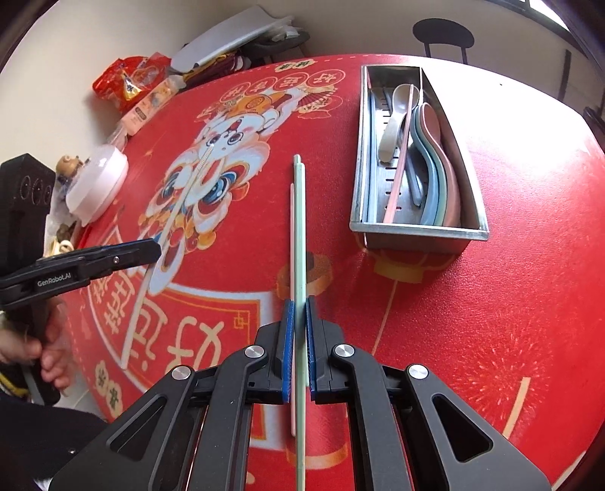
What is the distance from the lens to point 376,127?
0.236 meters

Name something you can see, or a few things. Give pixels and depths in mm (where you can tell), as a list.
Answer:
- black stool [442, 38]
- white lidded bowl [98, 181]
- pink chopstick [397, 178]: 185 mm
- green chopstick [300, 227]: 202 mm
- steel utensil tray [412, 230]: 133 mm

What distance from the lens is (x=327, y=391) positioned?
0.214 ft

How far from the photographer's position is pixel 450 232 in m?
0.124

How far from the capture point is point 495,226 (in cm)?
14.8

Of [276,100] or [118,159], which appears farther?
[118,159]

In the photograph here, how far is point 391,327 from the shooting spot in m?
0.150

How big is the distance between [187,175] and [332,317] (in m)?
0.298

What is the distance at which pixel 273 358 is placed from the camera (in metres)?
0.079

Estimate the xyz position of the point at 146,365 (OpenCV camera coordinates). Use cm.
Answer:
(-17.0, 12.8, 19.9)

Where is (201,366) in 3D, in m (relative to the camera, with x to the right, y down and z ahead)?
(-0.088, 0.104, 0.181)

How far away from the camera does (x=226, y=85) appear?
0.474 metres

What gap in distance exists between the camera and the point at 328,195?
21.5 cm

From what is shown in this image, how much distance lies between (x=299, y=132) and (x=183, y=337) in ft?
0.899

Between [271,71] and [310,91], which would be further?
[271,71]

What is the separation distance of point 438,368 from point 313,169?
21.6cm

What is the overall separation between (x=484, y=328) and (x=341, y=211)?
15.6 cm

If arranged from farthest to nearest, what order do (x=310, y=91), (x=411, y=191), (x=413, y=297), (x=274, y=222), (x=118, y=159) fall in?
(x=118, y=159)
(x=310, y=91)
(x=274, y=222)
(x=411, y=191)
(x=413, y=297)
